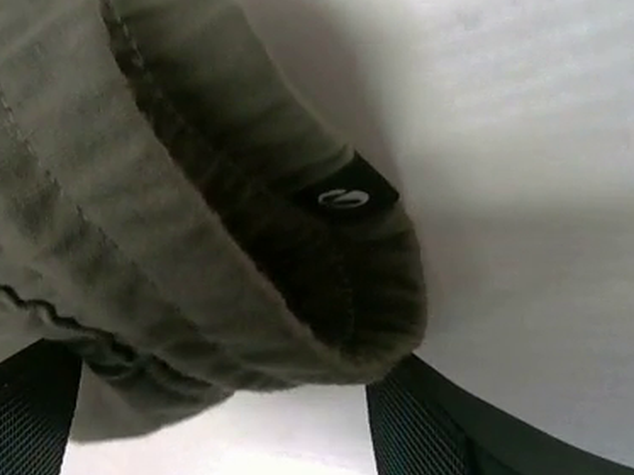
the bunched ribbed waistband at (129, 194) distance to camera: 91 millimetres
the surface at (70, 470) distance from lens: 265 millimetres
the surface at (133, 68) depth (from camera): 93 millimetres
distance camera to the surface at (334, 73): 123 millimetres
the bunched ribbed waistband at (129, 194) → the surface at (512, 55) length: 63 millimetres
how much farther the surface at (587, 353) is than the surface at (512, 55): 20 millimetres
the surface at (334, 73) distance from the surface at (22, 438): 84 millimetres
